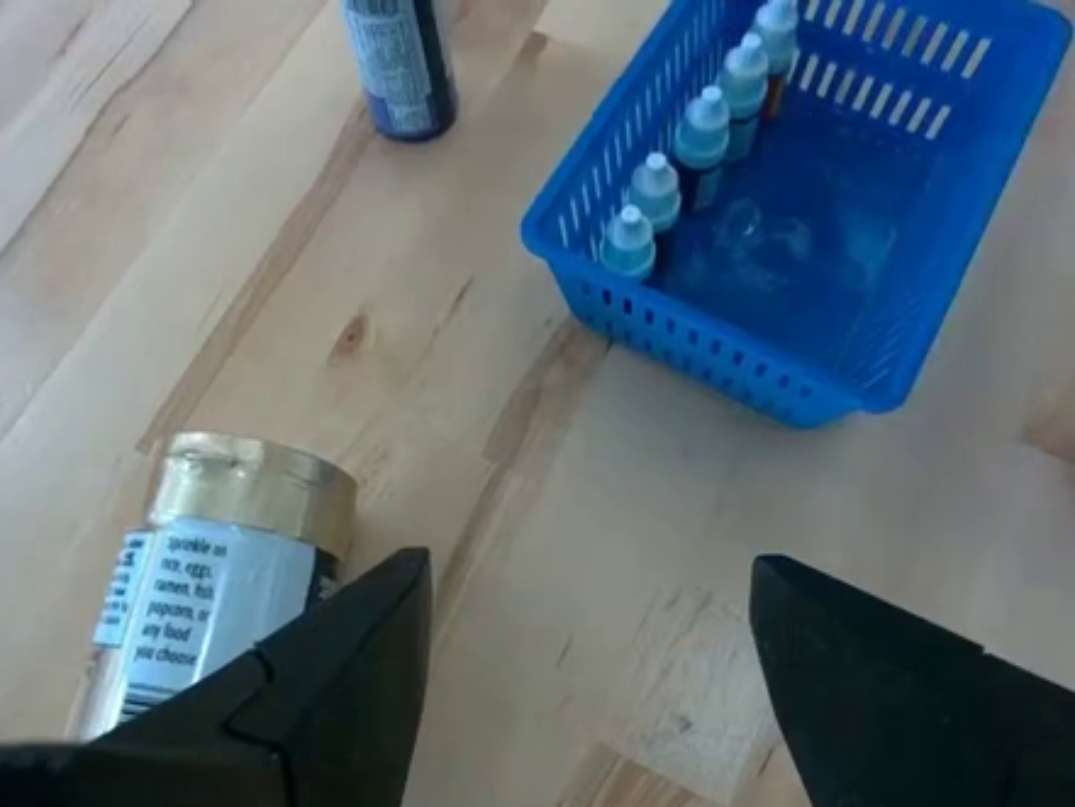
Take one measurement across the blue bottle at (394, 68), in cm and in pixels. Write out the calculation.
Actual size ≈ 3.0 cm
Endpoints: (361, 75), (444, 58)
Size in pixels = √((444 - 361)² + (75 - 58)²) = 85 px
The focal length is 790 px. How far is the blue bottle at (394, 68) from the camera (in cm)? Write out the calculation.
Depth = focal length · actual size / size in pixels = 790 · 3.0 / 85 = 27.9 cm
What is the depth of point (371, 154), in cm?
30.5
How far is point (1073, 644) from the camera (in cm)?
23.0
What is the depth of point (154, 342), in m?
0.281
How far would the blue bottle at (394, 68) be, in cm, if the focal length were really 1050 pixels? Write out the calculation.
Depth = focal length · actual size / size in pixels = 1050 · 3.0 / 85 = 37.1 cm
